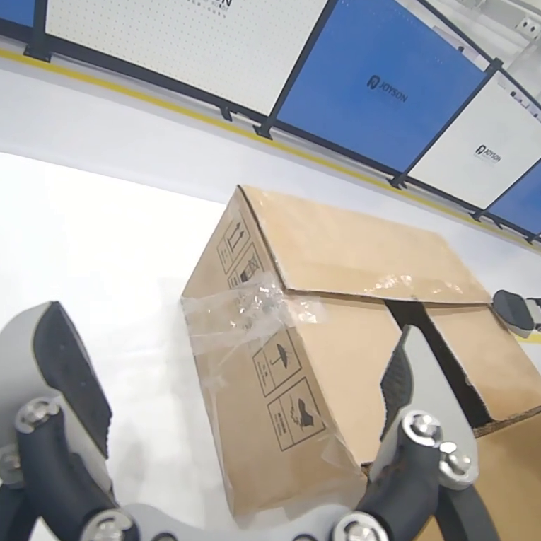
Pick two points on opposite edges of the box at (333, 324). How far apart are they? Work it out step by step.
Actual size ≈ 32.2 cm
Edge pixels: (195, 364), (479, 284)
Apparent size = sqrt((479 - 195)^2 + (364 - 284)^2) = 295 px
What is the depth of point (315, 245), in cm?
27.6
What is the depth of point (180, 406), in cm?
32.6
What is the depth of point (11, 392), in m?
0.081
